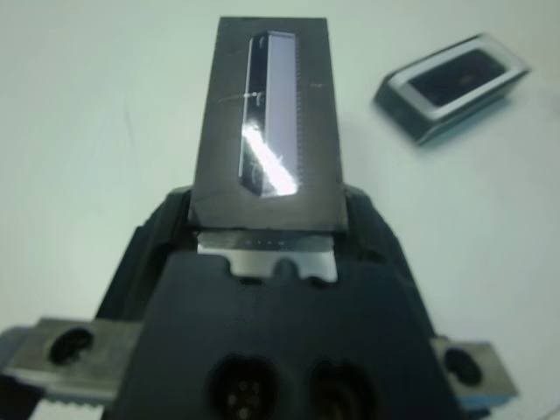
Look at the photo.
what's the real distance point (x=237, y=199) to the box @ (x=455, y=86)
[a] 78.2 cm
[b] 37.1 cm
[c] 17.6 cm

[c] 17.6 cm

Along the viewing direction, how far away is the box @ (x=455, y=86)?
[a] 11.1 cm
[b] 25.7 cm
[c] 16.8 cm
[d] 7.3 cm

[c] 16.8 cm

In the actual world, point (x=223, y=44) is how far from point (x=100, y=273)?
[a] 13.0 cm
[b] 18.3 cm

[a] 13.0 cm

